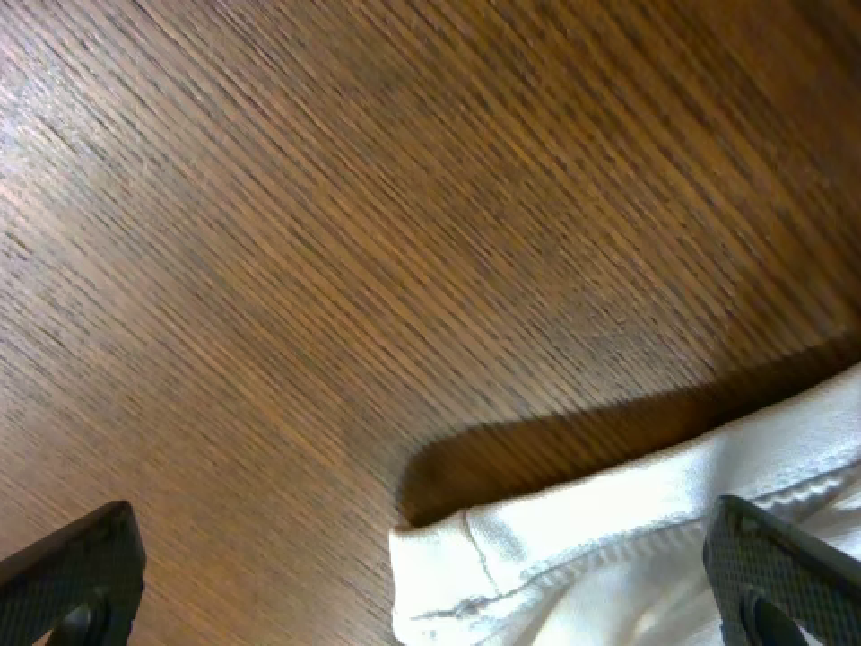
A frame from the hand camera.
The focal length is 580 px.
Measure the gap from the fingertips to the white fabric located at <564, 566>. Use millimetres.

41

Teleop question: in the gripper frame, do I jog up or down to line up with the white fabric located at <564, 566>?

down

